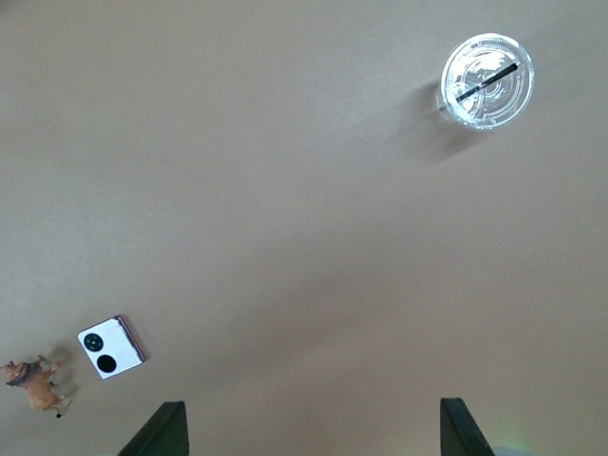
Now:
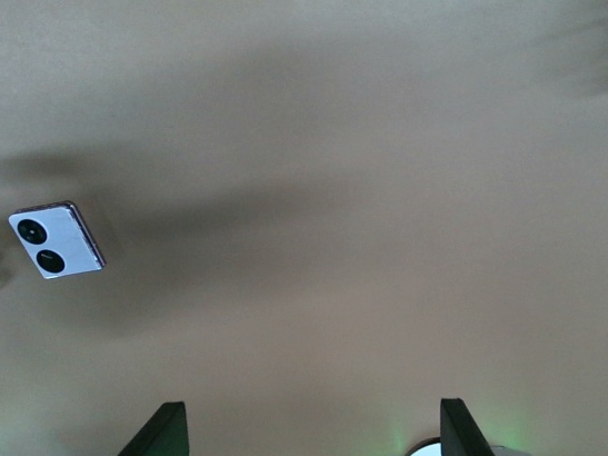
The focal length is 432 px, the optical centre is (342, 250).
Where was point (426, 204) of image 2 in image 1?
[361, 259]
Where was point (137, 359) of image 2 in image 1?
hidden
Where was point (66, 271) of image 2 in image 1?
[117, 370]
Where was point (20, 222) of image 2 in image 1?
[86, 337]
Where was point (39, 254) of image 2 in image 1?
[98, 359]
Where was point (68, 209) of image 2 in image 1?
[116, 320]
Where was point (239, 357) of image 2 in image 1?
[256, 422]
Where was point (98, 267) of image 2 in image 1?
[139, 361]
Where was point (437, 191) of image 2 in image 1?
[366, 249]
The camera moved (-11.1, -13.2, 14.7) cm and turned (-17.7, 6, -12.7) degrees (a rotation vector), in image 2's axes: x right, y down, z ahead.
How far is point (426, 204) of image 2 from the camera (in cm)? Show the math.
Match in image 1: (361, 259)
Lens distortion: small
Corrected for the turn = (361, 259) rotated by (17.7, -6, 12.7) degrees = (328, 122)
Disparity in x = 328 - 426 = -98 px
Pixels from centre = 328 - 342 = -14 px
Depth = (focal length * move right - pixels from centre * move ahead) / disparity = (432 * (-11.1) - (-14) * 14.7) / (-98) = (-4795.2 - (-205.8)) / (-98) = -4589.4 / (-98) = 46.8 cm
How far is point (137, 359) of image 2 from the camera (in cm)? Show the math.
Match in image 1: hidden, so can't triangulate
Depth ~ 59.2 cm
